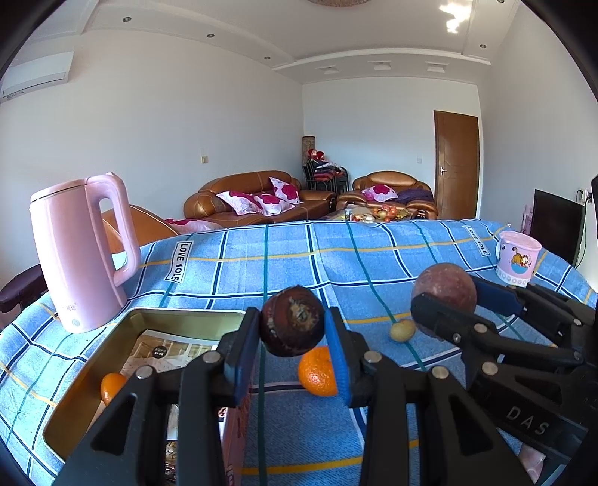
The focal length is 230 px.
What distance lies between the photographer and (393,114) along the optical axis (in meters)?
3.33

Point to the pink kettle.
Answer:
(80, 254)

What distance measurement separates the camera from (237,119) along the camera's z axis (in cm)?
275.0

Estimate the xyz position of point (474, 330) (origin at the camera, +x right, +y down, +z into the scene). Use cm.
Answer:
(8.1, 3.3, 7.4)

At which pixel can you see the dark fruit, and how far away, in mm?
[292,326], 112 mm

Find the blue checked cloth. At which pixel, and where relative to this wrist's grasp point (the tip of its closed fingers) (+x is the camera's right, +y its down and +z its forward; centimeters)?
[292,254], offset (-0.1, -3.7, 25.5)

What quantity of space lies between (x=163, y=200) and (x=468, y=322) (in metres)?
2.59

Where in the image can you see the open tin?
[90, 378]

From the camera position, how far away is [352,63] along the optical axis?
272.7 centimetres

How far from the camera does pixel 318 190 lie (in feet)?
12.04

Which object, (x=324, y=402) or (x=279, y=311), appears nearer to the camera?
(x=279, y=311)

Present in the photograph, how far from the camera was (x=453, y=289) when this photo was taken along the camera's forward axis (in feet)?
0.35

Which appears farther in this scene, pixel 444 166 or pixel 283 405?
pixel 444 166

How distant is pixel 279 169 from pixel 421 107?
292.4cm

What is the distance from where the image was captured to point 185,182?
7.585 ft

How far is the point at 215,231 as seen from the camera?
1.398 ft

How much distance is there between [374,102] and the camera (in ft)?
11.13

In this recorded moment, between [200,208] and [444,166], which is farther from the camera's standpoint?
[444,166]

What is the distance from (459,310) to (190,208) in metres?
2.54

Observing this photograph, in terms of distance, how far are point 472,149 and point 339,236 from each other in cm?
442.8

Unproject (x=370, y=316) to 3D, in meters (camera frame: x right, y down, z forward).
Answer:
(0.094, 0.074, 0.258)
